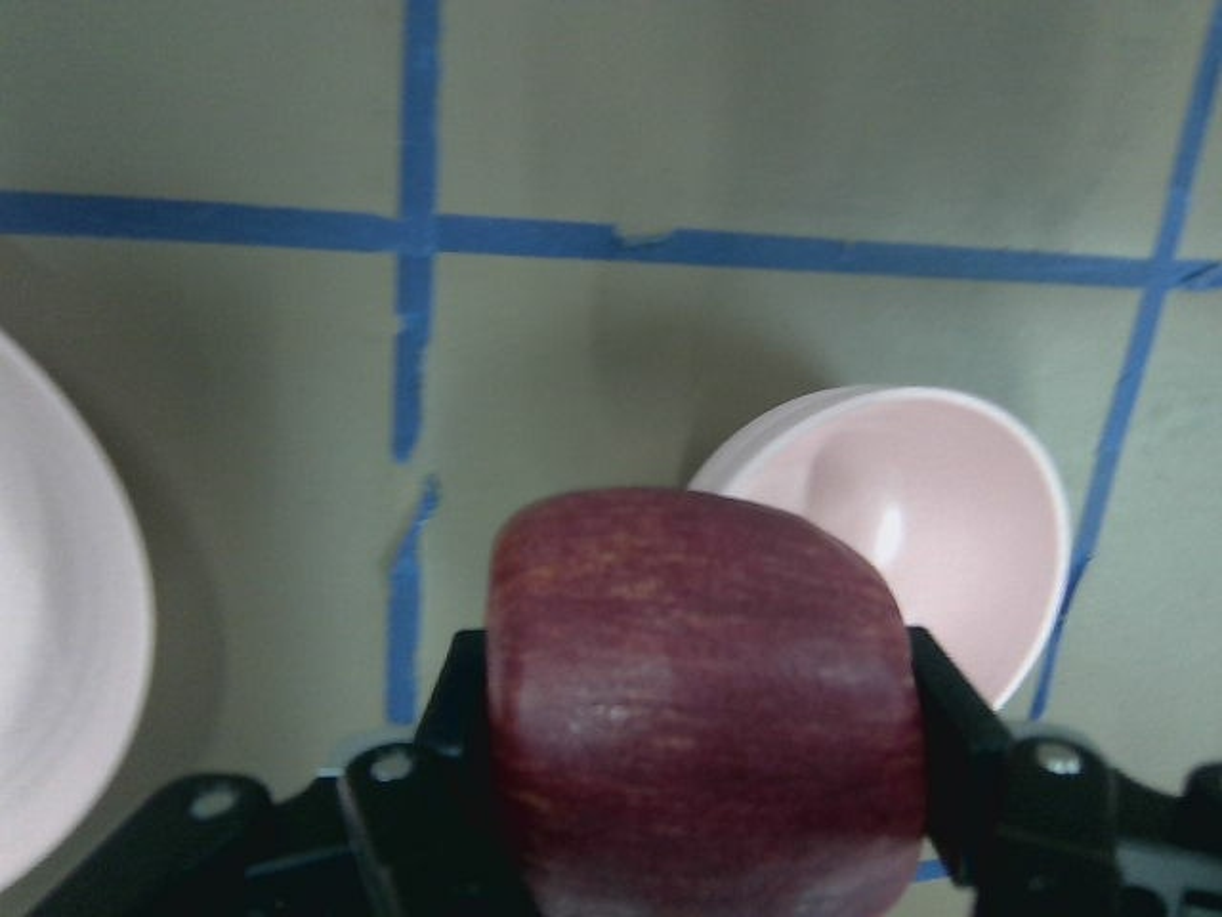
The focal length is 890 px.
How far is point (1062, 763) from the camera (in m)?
0.104
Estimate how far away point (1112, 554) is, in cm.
33.7
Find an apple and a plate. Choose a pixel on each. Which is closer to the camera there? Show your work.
Apple: pixel (707, 711), depth ≈ 11.9 cm
Plate: pixel (73, 564), depth ≈ 23.3 cm
Depths: 11.9 < 23.3
Answer: apple
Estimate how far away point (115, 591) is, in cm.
23.0
